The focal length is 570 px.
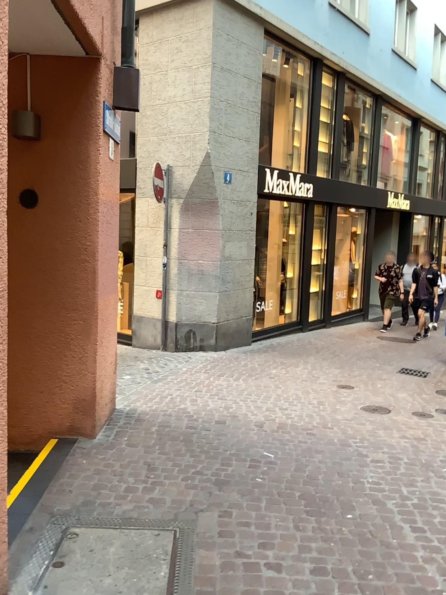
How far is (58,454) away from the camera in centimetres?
390

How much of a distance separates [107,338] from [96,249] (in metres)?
0.82

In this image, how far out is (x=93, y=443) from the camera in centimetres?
416

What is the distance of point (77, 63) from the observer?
3945 mm

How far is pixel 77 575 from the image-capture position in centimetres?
252

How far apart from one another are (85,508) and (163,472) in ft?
2.18

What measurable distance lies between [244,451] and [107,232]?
1973 mm

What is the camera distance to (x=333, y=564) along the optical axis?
2.71 m

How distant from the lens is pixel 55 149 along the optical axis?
13.1 feet

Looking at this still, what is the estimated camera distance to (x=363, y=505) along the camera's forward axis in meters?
3.38

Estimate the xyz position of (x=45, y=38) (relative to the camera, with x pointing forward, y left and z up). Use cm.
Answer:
(350, 111, 161)

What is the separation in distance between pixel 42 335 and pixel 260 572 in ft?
7.64

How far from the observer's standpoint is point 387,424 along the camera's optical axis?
16.4 ft

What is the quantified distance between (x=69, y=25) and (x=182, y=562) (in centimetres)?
288

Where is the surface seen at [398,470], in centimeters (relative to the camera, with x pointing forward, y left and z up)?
(397, -119, -117)

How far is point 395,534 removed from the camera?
9.96 ft

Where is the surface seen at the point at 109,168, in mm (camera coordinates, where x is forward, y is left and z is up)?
(4375, 871, 995)
